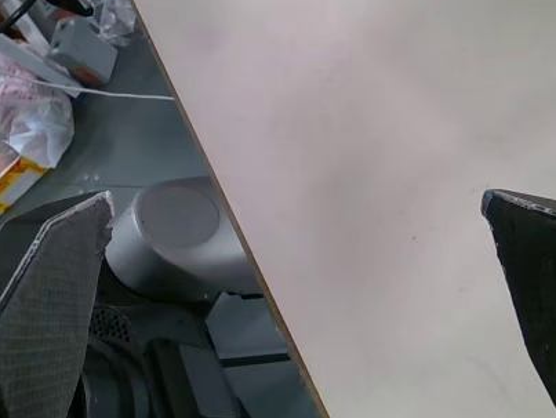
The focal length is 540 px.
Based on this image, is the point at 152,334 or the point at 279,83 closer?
the point at 279,83

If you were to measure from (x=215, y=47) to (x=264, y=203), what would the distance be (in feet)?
0.306

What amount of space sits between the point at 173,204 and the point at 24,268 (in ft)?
1.120

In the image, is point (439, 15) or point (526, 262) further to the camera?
point (439, 15)

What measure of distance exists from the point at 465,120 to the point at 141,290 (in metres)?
0.285

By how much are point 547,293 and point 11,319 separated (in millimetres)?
76

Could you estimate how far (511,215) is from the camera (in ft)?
0.316

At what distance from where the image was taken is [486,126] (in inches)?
6.90

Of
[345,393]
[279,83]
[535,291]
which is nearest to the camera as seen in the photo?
[535,291]

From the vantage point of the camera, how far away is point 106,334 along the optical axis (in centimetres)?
33.0

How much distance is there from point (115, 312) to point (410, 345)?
23.3 centimetres

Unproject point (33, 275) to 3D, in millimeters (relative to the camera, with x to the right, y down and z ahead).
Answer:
(-32, 9, 70)

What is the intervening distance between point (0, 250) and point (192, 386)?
0.266 meters

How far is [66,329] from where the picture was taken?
3.19 inches

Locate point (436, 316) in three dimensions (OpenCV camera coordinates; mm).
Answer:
(45, 31, 157)

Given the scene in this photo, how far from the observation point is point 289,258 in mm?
192

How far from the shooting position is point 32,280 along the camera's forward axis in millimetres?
70

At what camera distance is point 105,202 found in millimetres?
102

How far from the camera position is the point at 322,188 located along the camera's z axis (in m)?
0.195

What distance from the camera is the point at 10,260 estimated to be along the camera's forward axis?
0.070 m

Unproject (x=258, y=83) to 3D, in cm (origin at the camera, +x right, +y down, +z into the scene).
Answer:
(-0.8, -5.5, 23.3)

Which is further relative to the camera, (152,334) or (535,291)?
(152,334)

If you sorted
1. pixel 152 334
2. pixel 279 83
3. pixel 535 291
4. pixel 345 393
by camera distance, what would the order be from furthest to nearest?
pixel 152 334, pixel 279 83, pixel 345 393, pixel 535 291
